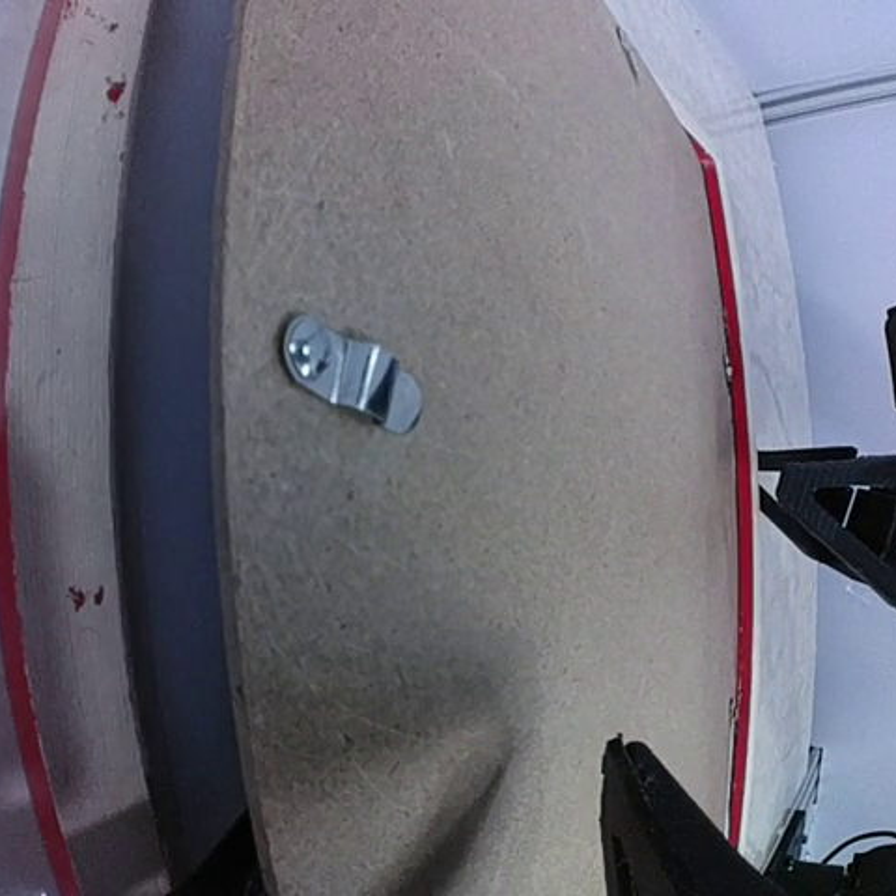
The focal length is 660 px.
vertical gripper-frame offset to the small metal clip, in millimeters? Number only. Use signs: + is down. -57
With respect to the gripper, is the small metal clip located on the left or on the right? left
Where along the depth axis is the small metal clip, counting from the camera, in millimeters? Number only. 90
